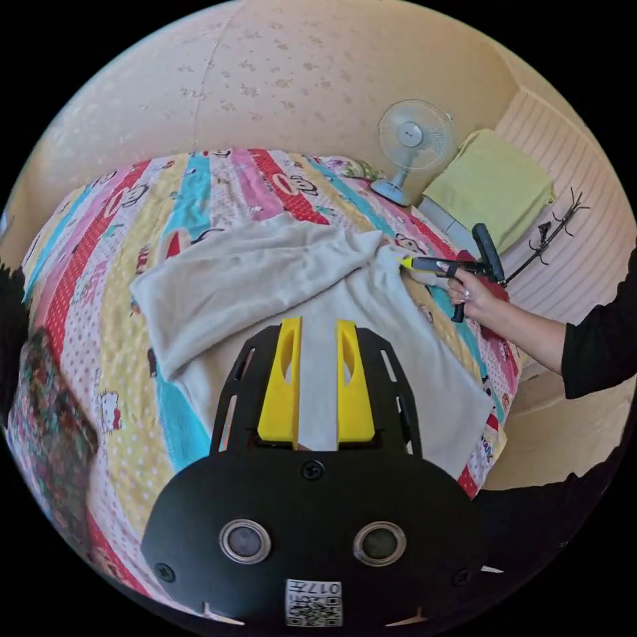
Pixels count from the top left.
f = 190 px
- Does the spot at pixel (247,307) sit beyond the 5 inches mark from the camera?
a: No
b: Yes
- b
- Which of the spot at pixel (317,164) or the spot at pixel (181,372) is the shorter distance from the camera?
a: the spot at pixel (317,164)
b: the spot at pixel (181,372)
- b
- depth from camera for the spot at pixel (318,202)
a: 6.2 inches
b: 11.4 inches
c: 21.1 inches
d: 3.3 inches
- c
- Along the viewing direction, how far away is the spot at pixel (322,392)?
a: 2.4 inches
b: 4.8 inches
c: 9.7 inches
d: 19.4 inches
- c
